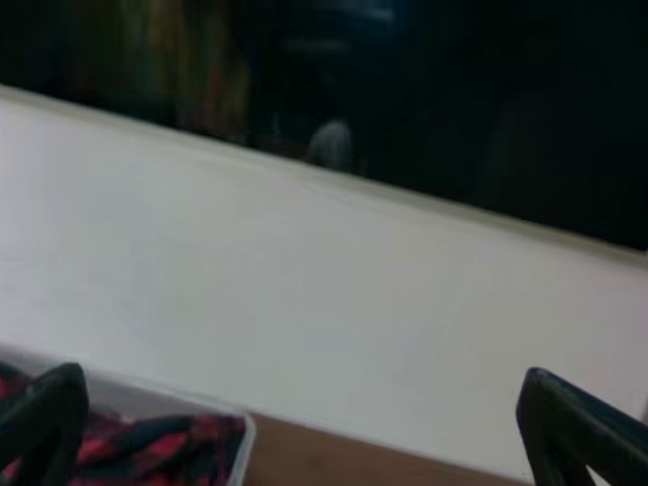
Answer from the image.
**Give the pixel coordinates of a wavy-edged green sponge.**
I'd need a view that shows the wavy-edged green sponge, and this one doesn't.

